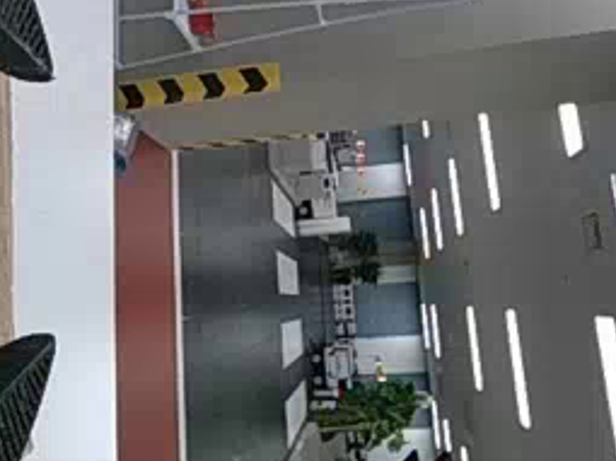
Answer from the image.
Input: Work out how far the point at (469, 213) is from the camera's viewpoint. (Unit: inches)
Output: 318.0 in.
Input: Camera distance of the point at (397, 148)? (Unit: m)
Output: 11.253 m.
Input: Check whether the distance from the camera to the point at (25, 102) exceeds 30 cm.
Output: Yes.
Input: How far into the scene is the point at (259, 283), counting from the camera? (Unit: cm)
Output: 566.0 cm.
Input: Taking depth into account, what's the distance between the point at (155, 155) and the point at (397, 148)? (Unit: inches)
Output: 346.6 in.
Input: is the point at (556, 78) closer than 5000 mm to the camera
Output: Yes.
